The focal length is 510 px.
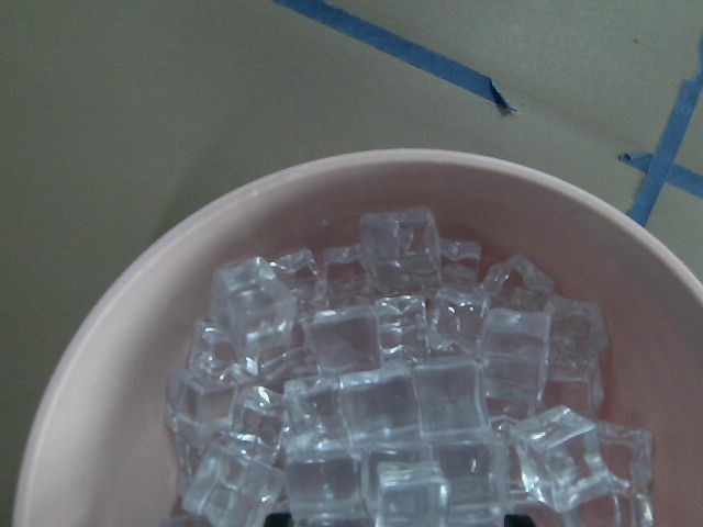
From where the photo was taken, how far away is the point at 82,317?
0.753ft

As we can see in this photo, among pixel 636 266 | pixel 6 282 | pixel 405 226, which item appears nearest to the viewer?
pixel 636 266

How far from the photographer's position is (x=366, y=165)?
14.5cm

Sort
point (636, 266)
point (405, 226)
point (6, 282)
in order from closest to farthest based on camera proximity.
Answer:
point (636, 266) → point (405, 226) → point (6, 282)

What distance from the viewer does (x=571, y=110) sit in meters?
0.242

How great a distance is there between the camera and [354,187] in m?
0.156

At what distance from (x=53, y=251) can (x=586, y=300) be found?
22.6 cm

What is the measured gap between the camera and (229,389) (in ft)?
0.595

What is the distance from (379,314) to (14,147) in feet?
0.611

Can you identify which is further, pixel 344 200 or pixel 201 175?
pixel 201 175

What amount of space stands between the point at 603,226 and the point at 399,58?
0.137 metres

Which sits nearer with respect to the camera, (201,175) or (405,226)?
(405,226)

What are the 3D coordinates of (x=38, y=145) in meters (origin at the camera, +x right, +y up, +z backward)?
(-0.144, 0.054, -0.233)

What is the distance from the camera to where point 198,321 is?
0.179 metres

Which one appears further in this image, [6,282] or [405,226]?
[6,282]

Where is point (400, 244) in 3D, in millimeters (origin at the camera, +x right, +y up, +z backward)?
(17, 6, -178)

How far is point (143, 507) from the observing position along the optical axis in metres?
0.176

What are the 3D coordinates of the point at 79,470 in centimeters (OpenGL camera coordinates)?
(-7.7, -5.9, -14.2)

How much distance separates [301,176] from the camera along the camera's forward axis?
0.471 ft

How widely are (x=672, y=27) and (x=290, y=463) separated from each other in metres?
0.265

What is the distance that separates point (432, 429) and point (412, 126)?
0.139m

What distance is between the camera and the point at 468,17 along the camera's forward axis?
0.243 m

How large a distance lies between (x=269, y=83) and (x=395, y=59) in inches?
2.39
